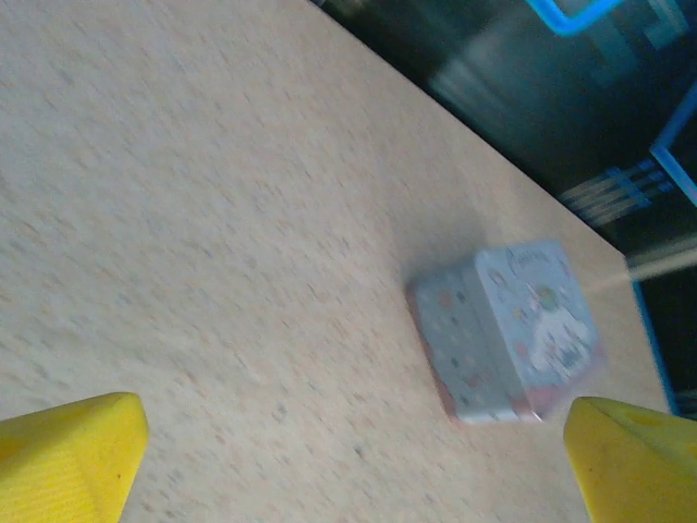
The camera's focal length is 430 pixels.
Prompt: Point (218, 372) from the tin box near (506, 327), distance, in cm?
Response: Roughly 20.3cm.

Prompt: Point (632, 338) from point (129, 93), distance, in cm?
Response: Roughly 78.2cm.

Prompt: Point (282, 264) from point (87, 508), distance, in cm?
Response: Roughly 22.5cm.

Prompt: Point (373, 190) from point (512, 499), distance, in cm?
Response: Roughly 29.7cm.

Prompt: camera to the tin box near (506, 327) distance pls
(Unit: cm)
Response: Roughly 31.0cm.

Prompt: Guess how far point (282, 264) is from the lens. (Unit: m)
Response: Roughly 0.296m.

